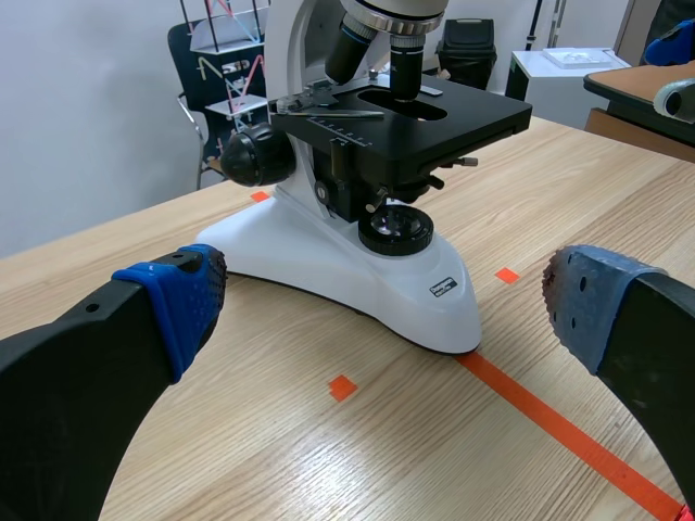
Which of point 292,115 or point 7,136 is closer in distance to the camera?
point 292,115

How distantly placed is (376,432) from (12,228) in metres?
1.321

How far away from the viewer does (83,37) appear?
109.3cm

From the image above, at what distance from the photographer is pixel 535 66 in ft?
5.975

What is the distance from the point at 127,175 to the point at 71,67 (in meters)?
0.329

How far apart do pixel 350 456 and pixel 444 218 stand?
0.325 m

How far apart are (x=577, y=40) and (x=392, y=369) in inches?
106.53

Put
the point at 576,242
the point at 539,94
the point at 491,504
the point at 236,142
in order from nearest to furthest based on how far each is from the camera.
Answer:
the point at 491,504
the point at 236,142
the point at 576,242
the point at 539,94

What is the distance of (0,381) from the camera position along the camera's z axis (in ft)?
0.188

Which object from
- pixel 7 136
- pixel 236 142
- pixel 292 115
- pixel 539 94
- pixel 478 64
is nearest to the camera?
pixel 292 115

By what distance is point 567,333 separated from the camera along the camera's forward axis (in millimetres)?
109

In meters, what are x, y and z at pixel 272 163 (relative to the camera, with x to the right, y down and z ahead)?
(-0.070, -0.093, 0.377)

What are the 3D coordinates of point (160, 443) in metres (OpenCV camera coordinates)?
(-0.138, 0.127, 0.307)

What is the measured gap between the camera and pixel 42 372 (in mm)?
64

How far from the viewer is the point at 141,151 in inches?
52.51

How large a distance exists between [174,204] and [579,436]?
0.525 metres

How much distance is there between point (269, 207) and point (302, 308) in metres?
0.110

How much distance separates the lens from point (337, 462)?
0.293 meters

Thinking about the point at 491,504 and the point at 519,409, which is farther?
the point at 519,409

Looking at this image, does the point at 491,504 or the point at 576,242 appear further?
the point at 576,242

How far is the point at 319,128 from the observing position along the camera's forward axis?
281 millimetres

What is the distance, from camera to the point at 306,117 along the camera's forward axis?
0.293 m

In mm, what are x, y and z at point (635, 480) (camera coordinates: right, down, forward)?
(188, 140, 279)
